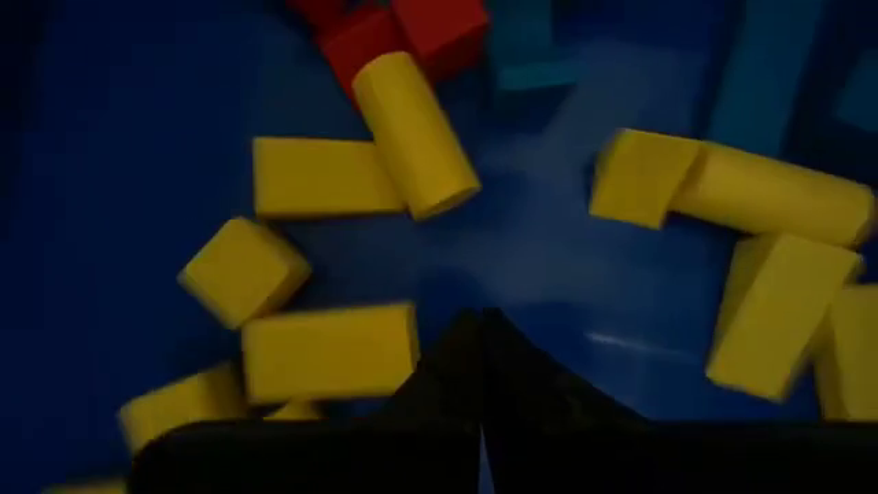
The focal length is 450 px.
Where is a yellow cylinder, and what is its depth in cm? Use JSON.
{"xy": [751, 192], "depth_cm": 16.1}
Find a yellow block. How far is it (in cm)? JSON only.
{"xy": [434, 177], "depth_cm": 16.0}
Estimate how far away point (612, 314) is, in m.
0.19
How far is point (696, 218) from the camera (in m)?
0.19
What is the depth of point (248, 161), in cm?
19.5
